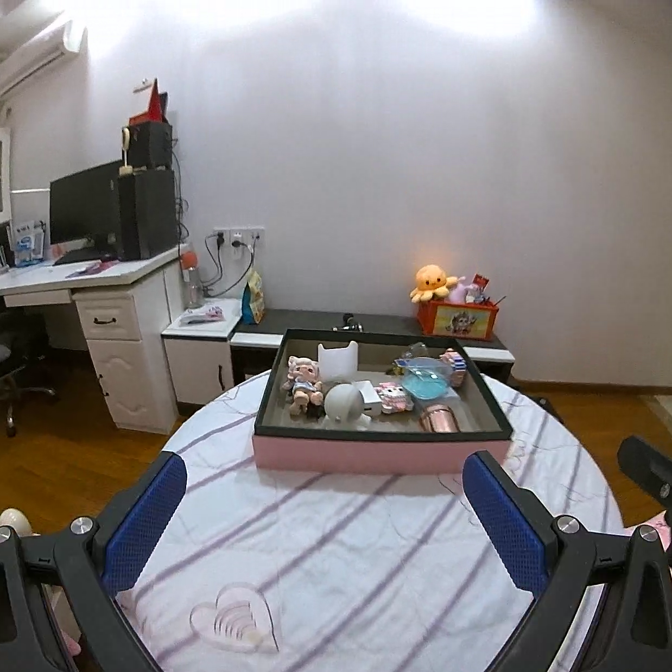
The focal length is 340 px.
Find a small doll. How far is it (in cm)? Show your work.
Position in the image: (303, 383)
Edge pixels: (281, 388), (319, 380)
Apparent span = sqrt((319 - 281)^2 + (388 - 380)^2) = 39 px
Actual span ≈ 5.2 cm
Distance = focal length * actual span / apparent span = 340 * 5.2 / 39 = 45.3 cm
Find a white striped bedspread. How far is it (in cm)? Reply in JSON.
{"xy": [282, 587], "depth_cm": 22.5}
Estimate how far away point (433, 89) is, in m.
1.067
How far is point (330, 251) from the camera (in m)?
1.474
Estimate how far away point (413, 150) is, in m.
1.222
